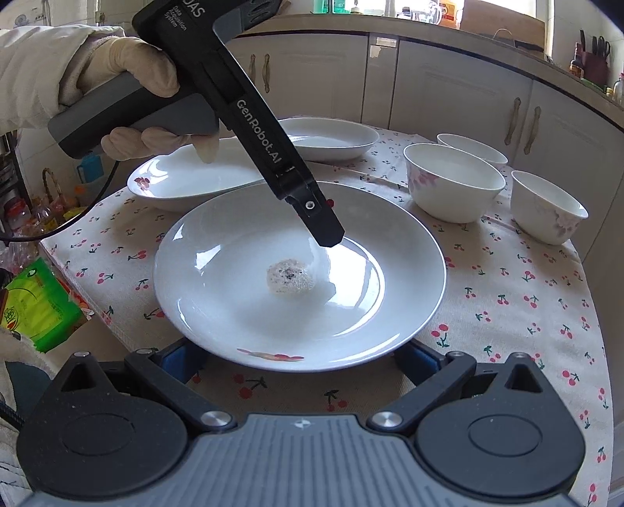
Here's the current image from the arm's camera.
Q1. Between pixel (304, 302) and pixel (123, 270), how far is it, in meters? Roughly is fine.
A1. About 0.15 m.

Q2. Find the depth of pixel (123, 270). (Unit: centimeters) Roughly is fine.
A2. About 20 cm.

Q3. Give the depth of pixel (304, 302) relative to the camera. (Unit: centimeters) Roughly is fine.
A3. Depth: 17 cm.

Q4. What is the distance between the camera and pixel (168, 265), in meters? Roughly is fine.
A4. Maybe 0.15 m.

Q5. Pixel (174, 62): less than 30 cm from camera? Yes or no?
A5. Yes

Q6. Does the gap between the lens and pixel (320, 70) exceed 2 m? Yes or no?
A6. No

